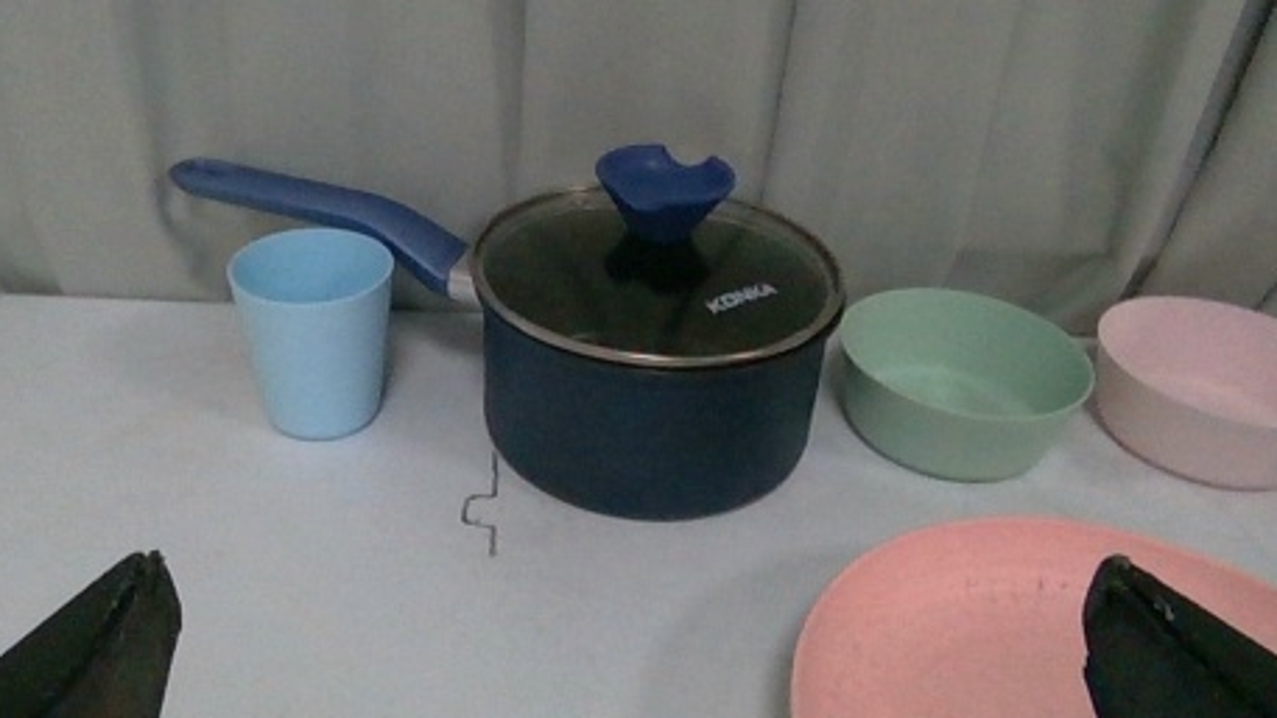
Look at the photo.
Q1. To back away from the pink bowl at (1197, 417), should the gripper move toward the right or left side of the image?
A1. left

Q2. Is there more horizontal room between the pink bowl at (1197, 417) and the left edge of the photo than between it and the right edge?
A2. yes

